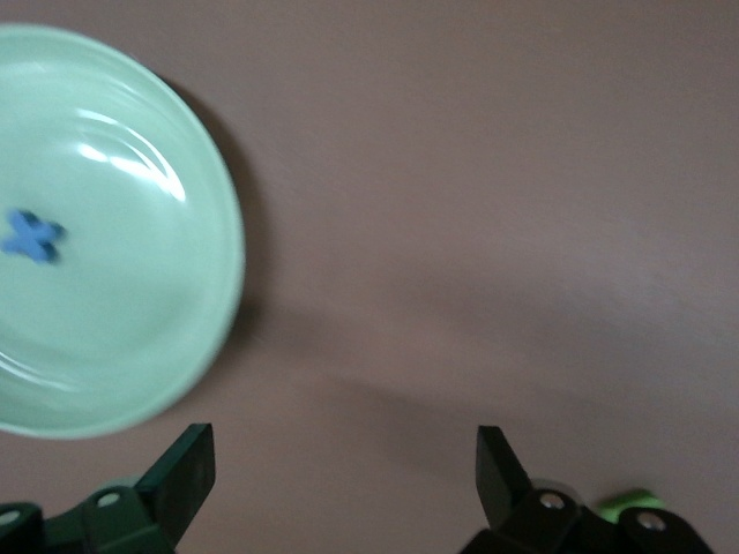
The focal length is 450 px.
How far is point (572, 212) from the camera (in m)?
0.238
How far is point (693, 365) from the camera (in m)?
0.248
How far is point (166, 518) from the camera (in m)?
0.115
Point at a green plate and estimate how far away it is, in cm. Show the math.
Location: (140, 287)
Edge pixels: (122, 54), (122, 428)
Span in the image = 428 − 54 = 374 px
Actual span ≈ 18.3 cm
Depth = focal length × actual span / span in the image = 450 × 18.3 / 374 = 22.0 cm
